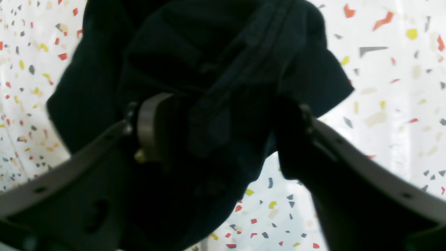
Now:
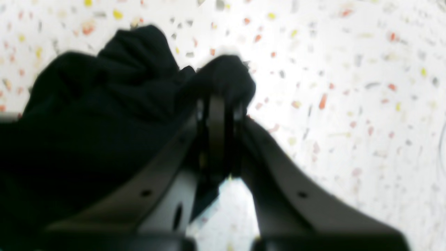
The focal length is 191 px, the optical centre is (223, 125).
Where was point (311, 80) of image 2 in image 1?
out of view
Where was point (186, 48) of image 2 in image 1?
out of view
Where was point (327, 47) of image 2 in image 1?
out of view
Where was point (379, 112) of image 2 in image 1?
out of view
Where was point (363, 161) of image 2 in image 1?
out of view
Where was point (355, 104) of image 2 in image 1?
out of view
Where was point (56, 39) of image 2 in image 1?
out of view
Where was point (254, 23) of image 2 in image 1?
out of view
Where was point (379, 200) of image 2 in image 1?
out of view
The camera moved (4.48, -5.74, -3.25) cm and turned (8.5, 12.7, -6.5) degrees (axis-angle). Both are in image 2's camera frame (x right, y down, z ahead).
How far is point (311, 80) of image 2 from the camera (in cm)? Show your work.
Same point in image 1: out of view, so can't triangulate
Depth ≈ 23.1 cm
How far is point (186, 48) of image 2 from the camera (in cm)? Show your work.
Same point in image 1: out of view, so can't triangulate
Depth ≈ 22.5 cm
